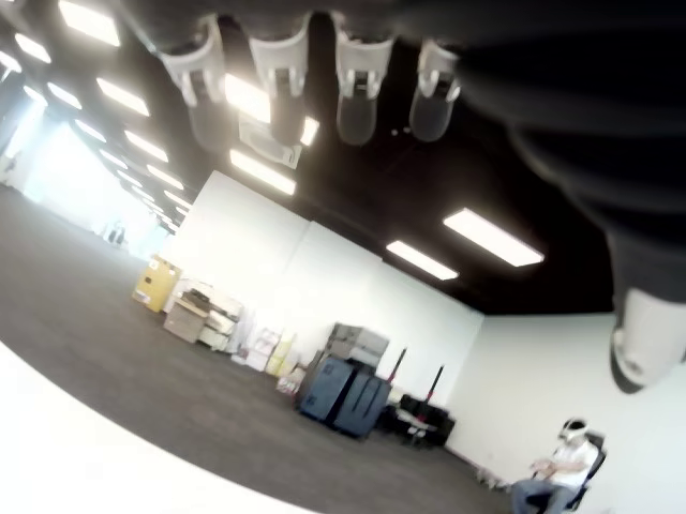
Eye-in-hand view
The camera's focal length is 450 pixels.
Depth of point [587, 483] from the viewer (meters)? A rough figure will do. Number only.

3.4

